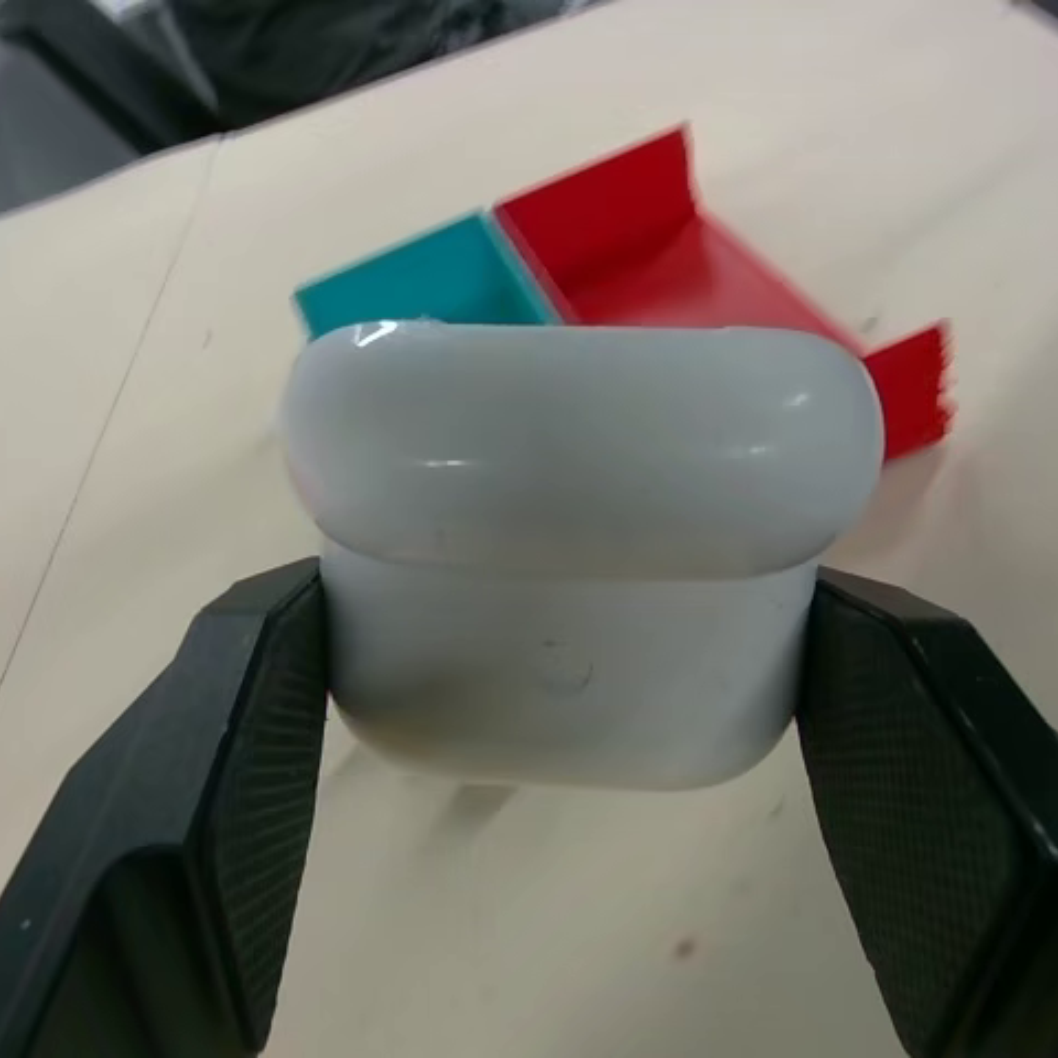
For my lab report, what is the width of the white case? 49 millimeters, roughly.
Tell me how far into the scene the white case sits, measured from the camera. It's roughly 80 millimeters from the lens.
